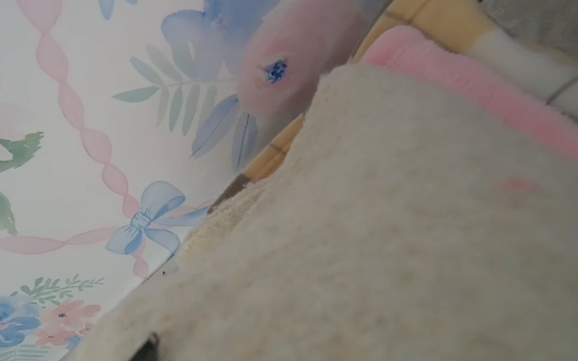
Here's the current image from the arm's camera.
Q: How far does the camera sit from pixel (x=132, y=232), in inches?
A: Approximately 20.5 inches.
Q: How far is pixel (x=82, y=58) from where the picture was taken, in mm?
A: Approximately 350 millimeters.
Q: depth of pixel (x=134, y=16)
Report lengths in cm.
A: Approximately 35.3 centimeters.
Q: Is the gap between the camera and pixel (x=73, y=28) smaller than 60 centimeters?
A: Yep.
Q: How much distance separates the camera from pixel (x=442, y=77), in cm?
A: Approximately 27.7 centimeters.
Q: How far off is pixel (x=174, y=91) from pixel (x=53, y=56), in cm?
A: Approximately 12.5 centimeters.
